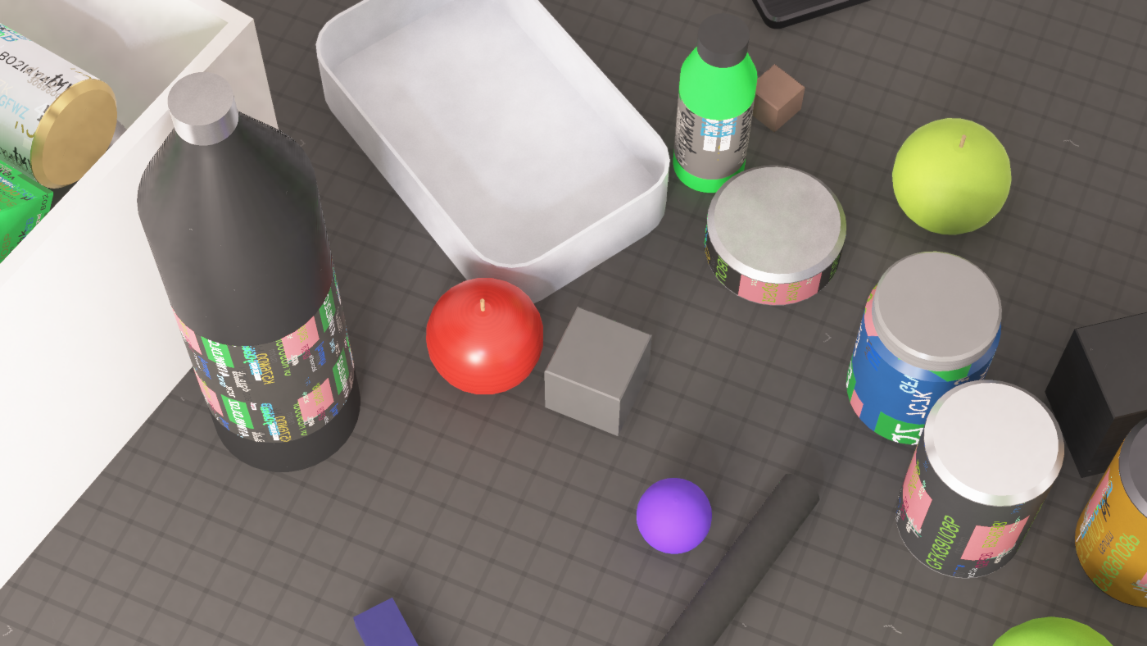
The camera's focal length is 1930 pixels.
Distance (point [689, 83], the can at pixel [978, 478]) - 29.9 cm
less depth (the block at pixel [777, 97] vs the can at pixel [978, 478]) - the can
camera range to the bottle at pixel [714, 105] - 114.4 cm
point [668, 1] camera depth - 130.0 cm
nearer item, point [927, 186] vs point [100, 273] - point [100, 273]
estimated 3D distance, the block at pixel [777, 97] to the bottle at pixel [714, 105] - 9.8 cm
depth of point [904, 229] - 121.3 cm
